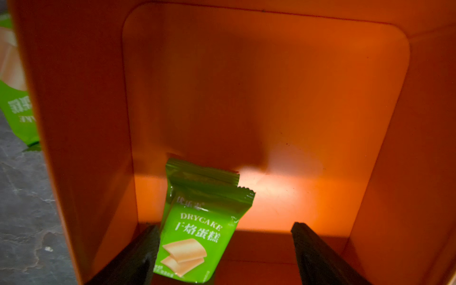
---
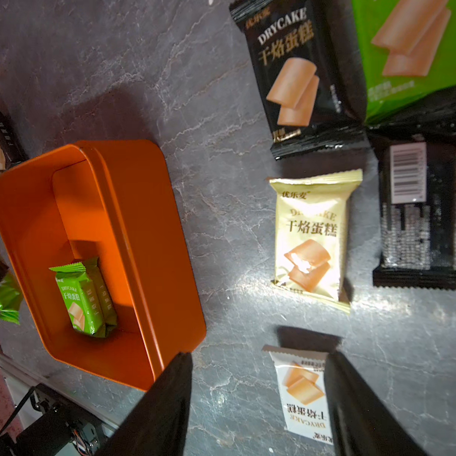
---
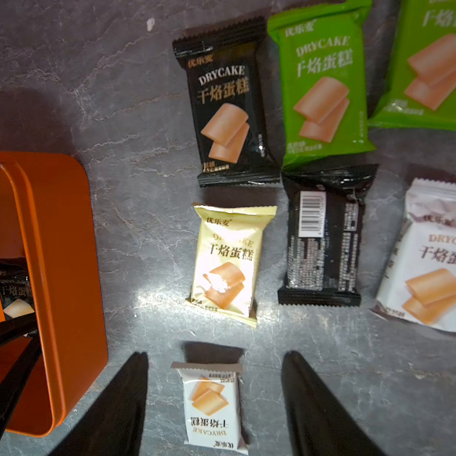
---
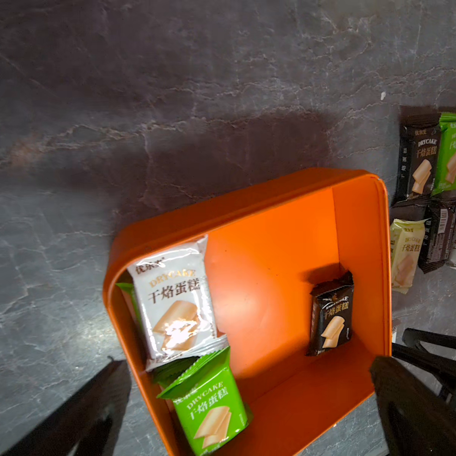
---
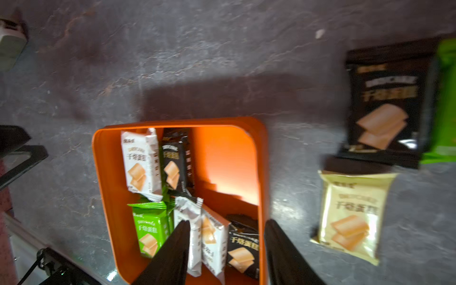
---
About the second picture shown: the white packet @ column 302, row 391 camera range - 18.9 centimetres
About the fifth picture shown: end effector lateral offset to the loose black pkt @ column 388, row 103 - Right: 12.1 centimetres
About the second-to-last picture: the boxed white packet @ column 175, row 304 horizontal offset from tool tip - Left: 4.7 centimetres
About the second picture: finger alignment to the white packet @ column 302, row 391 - Right: 3.4 centimetres / down: 10.0 centimetres
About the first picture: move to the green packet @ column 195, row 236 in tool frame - Left: 2.1 centimetres / down: 1.0 centimetres / forward: 0.4 centimetres
